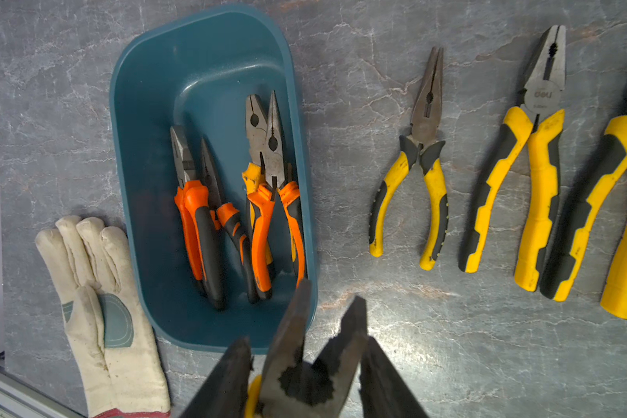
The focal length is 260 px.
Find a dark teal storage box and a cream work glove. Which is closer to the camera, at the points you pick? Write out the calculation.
Dark teal storage box: pixel (188, 70), depth ≈ 25.1 cm
Cream work glove: pixel (84, 250), depth ≈ 32.3 cm
Depths: 25.1 < 32.3
Closer to the camera: dark teal storage box
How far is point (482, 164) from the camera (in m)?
0.211
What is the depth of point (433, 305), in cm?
23.1
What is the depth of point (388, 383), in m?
0.071
